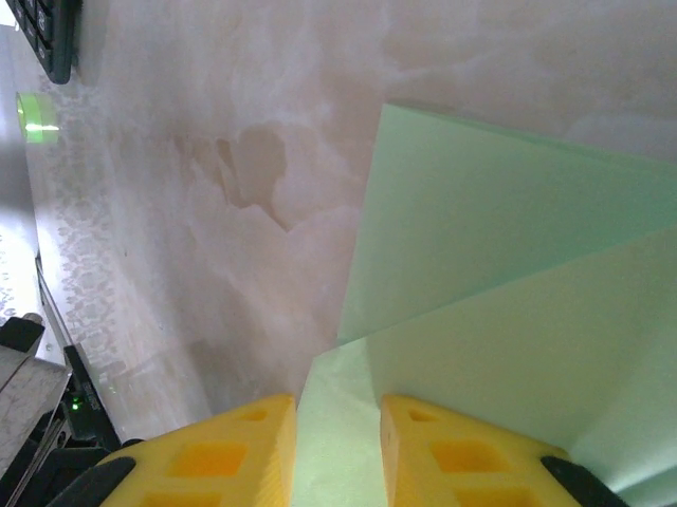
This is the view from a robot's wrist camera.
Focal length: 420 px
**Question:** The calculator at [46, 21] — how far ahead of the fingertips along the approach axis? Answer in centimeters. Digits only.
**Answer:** 20.0

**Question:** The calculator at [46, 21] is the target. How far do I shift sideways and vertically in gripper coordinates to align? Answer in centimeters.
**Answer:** left: 16.5; up: 9.2

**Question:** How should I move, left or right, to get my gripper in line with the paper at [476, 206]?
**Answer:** right

